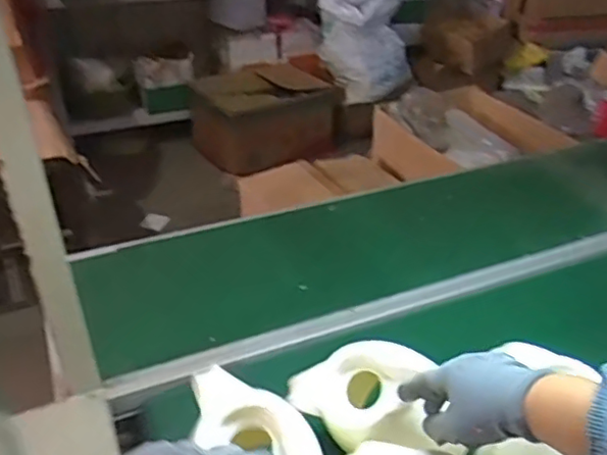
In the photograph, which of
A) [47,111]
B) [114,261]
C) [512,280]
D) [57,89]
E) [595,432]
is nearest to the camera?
[595,432]

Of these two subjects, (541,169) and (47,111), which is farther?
(47,111)

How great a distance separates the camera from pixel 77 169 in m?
1.843

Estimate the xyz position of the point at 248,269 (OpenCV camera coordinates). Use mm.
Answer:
(-101, 78, 1169)

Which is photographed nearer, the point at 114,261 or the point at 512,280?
the point at 512,280

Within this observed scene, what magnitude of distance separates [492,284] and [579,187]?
49.8 cm

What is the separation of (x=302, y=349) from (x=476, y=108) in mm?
1461

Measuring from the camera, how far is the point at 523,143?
2173 millimetres

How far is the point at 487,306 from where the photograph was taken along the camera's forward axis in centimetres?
106.0

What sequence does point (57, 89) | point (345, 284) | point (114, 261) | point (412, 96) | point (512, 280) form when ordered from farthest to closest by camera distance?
point (57, 89) → point (412, 96) → point (345, 284) → point (114, 261) → point (512, 280)

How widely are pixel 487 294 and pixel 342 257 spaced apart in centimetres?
33.7

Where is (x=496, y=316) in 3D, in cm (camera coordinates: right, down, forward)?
(33.3, 15.4, 107.5)

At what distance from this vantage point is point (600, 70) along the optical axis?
6.541ft

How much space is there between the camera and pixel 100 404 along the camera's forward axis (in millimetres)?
841

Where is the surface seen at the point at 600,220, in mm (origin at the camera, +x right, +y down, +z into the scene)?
(647, -14, 1345)

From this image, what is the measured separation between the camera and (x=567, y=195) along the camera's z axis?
136.9 cm

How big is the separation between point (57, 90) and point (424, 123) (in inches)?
60.50

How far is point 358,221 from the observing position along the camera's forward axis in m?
1.284

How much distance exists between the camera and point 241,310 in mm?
1217

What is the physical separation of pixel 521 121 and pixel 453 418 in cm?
174.3

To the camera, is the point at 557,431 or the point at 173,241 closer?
the point at 557,431

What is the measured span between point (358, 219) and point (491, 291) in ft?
1.110

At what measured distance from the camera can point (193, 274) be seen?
3.861ft
